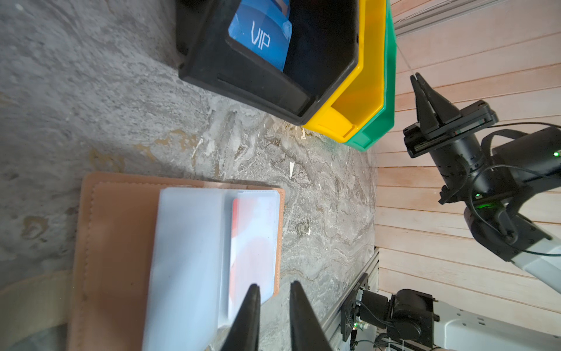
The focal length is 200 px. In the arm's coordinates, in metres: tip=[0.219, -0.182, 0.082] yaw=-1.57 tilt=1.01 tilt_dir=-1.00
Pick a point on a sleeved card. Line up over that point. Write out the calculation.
Sleeved card: pixel (252, 249)
Going straight down, the gripper lands at: (212, 265)
Gap right in the picture ≈ 0.045 m
Gap up in the picture ≈ -0.003 m
Picture right, in the arm's axes = (cos(yaw), sin(yaw)) = (cos(-1.57), sin(-1.57)) = (0.001, -1.000)
Picture up, in the arm's axes = (-sin(yaw), cos(yaw)) = (1.000, 0.001)
Move = gap right × picture right + gap up × picture up = 0.045 × (0.001, -1.000) + (-0.003) × (1.000, 0.001) = (-0.003, -0.045) m
Goal = tip + move = (0.219, -0.182) + (-0.003, -0.045) = (0.216, -0.227) m
Distance to move = √((-0.003)² + (-0.045)²) = 0.045 m
Already lined up (within 0.02 m)? 0.045 ≥ 0.02, so no
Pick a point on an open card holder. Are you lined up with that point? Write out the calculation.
Open card holder: pixel (121, 243)
Going straight down, the gripper lands at: (212, 265)
Gap right in the picture ≈ -0.043 m
Gap up in the picture ≈ 0.021 m
Picture right, in the arm's axes = (cos(yaw), sin(yaw)) = (cos(-1.57), sin(-1.57)) = (0.001, -1.000)
Picture up, in the arm's axes = (-sin(yaw), cos(yaw)) = (1.000, 0.001)
Move = gap right × picture right + gap up × picture up = -0.043 × (0.001, -1.000) + 0.021 × (1.000, 0.001) = (0.021, 0.043) m
Goal = tip + move = (0.219, -0.182) + (0.021, 0.043) = (0.240, -0.139) m
Distance to move = √(0.021² + 0.043²) = 0.048 m
Lined up (within 0.02 m)? 0.048 ≥ 0.02, so no
